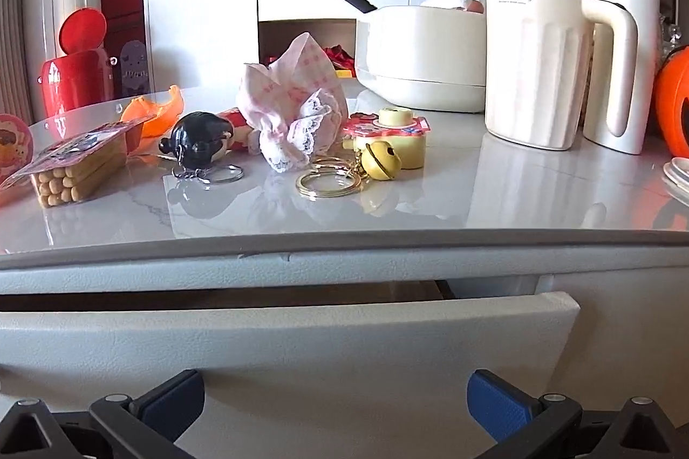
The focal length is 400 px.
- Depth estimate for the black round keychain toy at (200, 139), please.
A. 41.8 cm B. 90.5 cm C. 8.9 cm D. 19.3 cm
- D.
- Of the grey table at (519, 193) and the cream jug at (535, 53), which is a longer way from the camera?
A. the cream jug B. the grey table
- A.
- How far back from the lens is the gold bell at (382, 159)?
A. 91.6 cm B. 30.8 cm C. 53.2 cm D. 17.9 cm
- D.
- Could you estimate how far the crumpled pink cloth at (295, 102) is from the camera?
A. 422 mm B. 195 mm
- B.
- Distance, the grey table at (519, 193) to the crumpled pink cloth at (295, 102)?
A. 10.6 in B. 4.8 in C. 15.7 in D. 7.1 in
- B.
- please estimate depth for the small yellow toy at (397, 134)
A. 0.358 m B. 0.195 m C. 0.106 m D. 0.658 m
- B.
